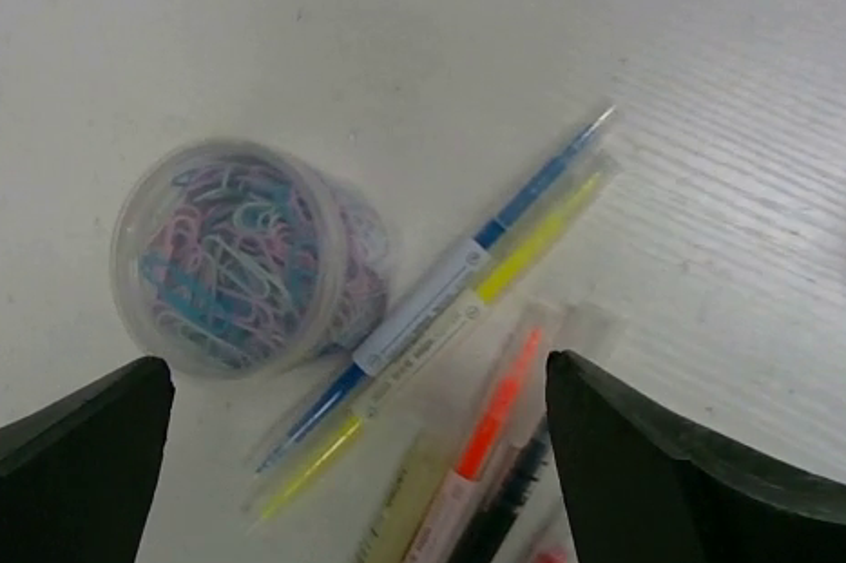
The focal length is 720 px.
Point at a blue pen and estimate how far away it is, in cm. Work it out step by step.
Location: (448, 276)
Opposite edges: (271, 468), (597, 116)
Apparent size = sqrt((597 - 271)**2 + (468 - 116)**2) = 480 px
Physical size ~ 13.9 cm
Depth = focal length * physical size / apparent size = 720 * 13.9 / 480 = 20.9 cm
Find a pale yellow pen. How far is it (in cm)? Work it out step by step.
Location: (457, 321)
Opposite edges: (254, 517), (614, 164)
Apparent size = sqrt((614 - 254)**2 + (517 - 164)**2) = 504 px
Physical size ~ 14.7 cm
Depth = focal length * physical size / apparent size = 720 * 14.7 / 504 = 21.0 cm
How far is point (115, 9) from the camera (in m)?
0.233
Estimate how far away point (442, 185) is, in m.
0.207
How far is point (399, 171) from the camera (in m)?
0.210
